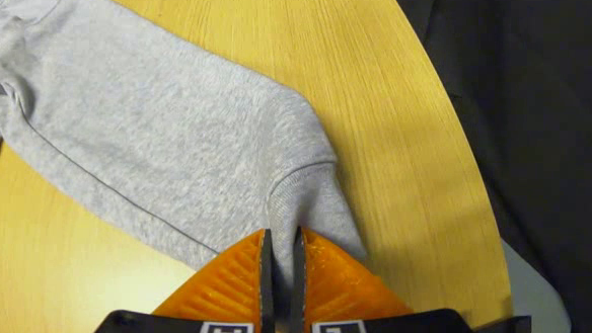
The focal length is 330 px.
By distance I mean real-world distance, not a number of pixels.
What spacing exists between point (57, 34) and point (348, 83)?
0.342 metres

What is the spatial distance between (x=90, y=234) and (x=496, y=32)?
2.301ft

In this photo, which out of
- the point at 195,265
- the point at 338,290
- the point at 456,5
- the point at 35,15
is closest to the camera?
the point at 338,290

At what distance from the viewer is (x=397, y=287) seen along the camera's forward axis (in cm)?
18.5

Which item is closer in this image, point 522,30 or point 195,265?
point 195,265

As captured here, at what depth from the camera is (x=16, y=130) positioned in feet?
0.712

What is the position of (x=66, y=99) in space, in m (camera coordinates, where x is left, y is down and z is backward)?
(0.211, -0.057, -0.239)

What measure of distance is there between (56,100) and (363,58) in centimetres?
29.2

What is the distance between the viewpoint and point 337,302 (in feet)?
0.317

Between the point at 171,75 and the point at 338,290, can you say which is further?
the point at 171,75

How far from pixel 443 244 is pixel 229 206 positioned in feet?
0.464

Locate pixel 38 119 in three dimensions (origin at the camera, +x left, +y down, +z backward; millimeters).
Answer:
(235, -33, -226)

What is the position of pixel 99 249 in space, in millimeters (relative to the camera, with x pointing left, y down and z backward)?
(132, 73, -191)

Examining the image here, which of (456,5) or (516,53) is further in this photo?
(456,5)

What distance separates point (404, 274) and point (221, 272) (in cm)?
12.5

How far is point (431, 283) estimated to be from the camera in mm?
184

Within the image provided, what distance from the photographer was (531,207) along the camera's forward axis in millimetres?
557

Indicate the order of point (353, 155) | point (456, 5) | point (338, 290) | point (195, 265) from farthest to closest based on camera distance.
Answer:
1. point (456, 5)
2. point (353, 155)
3. point (195, 265)
4. point (338, 290)

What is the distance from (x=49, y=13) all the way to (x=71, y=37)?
0.098m

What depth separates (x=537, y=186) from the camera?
20.67 inches

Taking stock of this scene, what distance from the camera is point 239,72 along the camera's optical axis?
0.245 metres

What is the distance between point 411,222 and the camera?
0.204 meters

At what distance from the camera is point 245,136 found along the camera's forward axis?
0.732 feet
